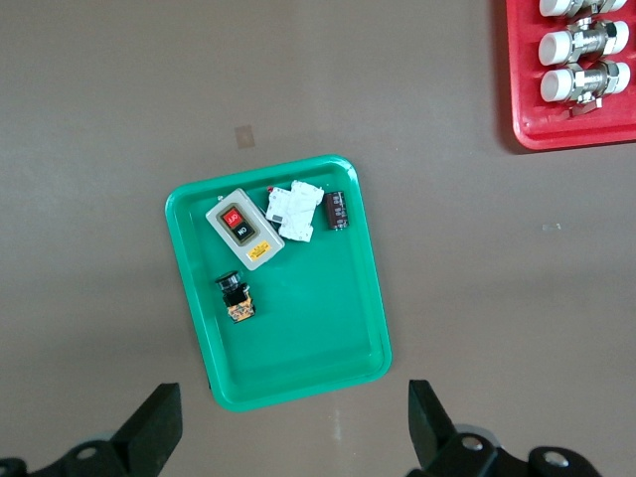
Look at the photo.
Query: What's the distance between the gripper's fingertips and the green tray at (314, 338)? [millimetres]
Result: Around 416 mm, I'd say.
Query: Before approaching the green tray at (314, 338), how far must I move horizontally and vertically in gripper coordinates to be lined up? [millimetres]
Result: Shift 1 mm left and 116 mm down.
